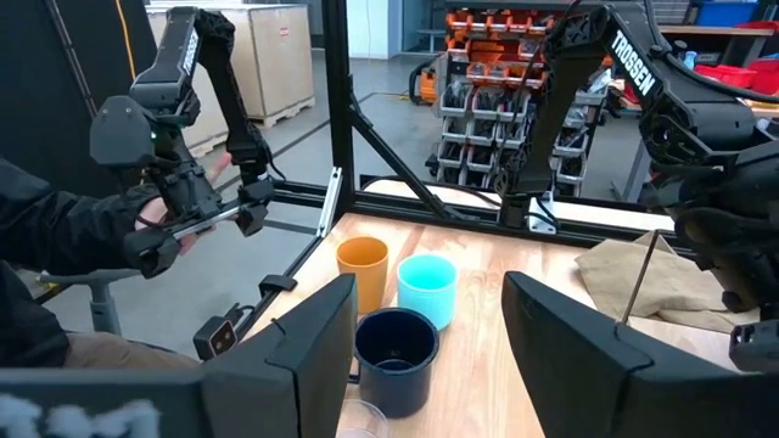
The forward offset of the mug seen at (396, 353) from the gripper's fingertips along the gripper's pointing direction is 32 cm.
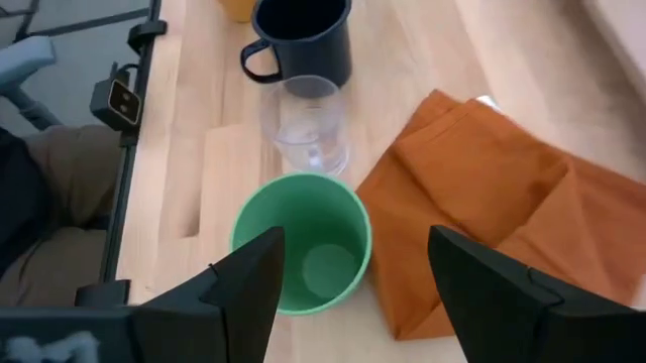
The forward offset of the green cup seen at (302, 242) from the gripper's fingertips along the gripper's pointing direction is 16 cm.
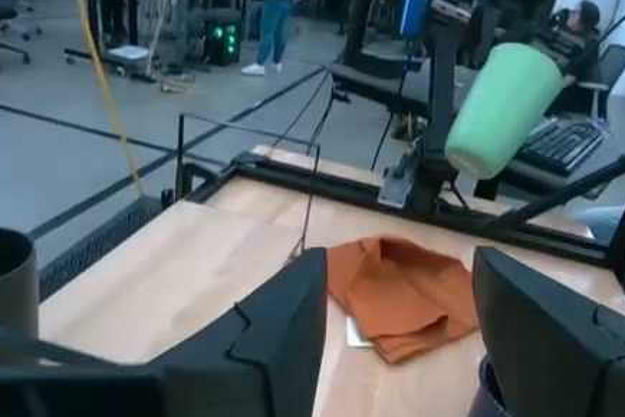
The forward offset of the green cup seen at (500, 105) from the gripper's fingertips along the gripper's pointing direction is 35 cm.
